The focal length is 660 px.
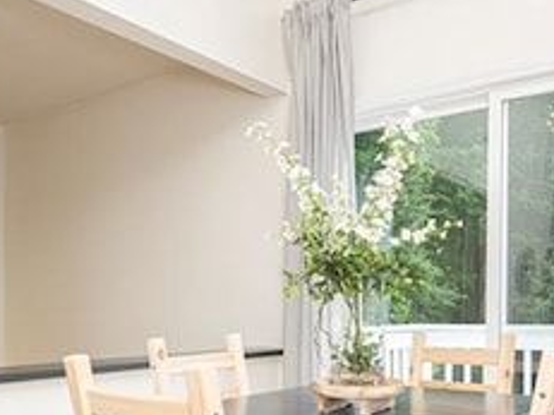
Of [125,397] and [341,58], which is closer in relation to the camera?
[125,397]

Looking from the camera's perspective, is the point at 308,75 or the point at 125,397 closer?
the point at 125,397

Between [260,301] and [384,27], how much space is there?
1518 millimetres

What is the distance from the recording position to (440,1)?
3193 millimetres

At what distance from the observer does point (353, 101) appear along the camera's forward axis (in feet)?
11.1

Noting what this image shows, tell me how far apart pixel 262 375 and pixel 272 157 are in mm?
1166

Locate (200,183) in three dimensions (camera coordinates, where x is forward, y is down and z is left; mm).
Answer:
(4022, -115, 442)

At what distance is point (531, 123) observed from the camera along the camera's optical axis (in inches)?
114

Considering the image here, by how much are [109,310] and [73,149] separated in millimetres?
1240

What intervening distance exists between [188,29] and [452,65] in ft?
3.90

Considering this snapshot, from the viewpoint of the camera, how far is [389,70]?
10.9ft

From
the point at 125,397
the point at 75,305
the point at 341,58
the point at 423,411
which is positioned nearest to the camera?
the point at 125,397

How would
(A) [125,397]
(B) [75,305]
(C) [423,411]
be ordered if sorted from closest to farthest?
(A) [125,397]
(C) [423,411]
(B) [75,305]

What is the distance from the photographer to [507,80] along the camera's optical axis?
115 inches

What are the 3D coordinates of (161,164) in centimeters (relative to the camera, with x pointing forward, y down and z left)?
(429, -24, 71)

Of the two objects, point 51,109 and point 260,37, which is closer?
point 260,37

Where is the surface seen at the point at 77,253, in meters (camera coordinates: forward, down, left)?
(4.79, 0.35, 1.40)

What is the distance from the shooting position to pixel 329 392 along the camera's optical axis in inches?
67.4

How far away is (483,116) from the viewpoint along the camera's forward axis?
3.07m

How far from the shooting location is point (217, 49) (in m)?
3.27

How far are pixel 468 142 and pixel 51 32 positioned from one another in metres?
2.26

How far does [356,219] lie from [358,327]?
305 millimetres

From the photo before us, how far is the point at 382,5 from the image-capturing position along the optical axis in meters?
3.39
